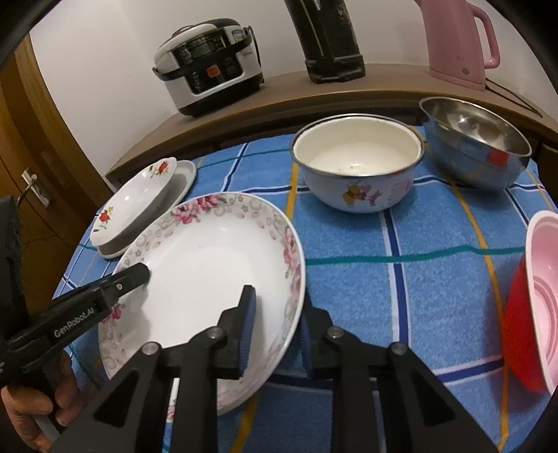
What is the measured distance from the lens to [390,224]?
141 mm

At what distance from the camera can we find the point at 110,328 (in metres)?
0.128

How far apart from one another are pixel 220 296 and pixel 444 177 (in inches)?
8.71

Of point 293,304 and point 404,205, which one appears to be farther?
point 404,205

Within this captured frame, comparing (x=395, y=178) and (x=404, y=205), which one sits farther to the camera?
(x=404, y=205)

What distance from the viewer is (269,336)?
11.0 centimetres

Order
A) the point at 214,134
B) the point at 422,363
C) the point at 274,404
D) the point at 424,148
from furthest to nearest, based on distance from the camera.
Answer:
1. the point at 214,134
2. the point at 424,148
3. the point at 274,404
4. the point at 422,363

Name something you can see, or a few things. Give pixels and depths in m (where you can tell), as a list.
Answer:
- handle [33, 188]
- red-flower plate [136, 198]: 0.307 m
- enamel bowl [355, 163]: 0.192 m
- steel bowl [477, 139]

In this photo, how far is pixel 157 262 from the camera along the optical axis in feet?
0.595

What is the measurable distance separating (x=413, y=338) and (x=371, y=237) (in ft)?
0.249

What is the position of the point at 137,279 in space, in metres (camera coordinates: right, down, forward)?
(-0.118, 0.035, 0.157)

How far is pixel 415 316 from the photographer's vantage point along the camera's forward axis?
0.096m

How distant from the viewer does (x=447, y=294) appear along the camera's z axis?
0.308ft

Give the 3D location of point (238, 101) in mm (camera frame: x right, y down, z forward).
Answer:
(-67, -276, 362)

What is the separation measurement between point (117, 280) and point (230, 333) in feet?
0.395

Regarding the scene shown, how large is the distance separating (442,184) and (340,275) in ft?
0.435

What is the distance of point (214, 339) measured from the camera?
0.073m

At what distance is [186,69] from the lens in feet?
0.917
